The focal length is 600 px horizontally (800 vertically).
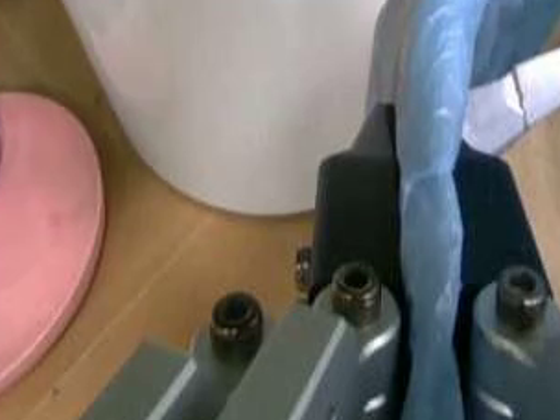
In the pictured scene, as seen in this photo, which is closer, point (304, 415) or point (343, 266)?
point (304, 415)

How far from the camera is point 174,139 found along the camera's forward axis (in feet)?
1.592

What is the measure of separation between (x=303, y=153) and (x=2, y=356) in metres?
0.264

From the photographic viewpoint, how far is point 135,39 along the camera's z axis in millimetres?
421

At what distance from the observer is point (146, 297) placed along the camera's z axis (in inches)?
20.21

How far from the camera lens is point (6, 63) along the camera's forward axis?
0.635m

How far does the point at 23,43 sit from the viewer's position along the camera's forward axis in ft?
2.104

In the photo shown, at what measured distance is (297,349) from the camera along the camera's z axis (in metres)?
0.083

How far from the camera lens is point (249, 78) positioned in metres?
0.409

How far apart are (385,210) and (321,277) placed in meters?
0.017

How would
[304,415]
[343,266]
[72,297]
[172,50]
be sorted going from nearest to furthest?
[304,415] < [343,266] < [172,50] < [72,297]

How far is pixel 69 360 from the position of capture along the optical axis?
0.502 meters

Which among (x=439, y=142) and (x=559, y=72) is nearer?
(x=439, y=142)

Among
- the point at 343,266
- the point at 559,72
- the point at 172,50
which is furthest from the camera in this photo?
the point at 172,50

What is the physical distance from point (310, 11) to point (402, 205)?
285mm

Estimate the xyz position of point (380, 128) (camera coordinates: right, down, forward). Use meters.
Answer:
(0.022, -0.013, 0.125)

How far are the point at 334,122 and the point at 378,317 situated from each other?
0.360m

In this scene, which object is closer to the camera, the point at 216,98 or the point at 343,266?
the point at 343,266

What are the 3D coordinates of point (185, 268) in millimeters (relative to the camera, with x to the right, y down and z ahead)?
(-76, 35, 518)

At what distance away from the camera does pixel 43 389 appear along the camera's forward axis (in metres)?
0.496

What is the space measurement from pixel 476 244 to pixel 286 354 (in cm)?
4.0

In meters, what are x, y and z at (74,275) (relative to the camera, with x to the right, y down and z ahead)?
(-0.162, 0.038, 0.512)

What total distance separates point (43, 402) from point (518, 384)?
46.6 cm
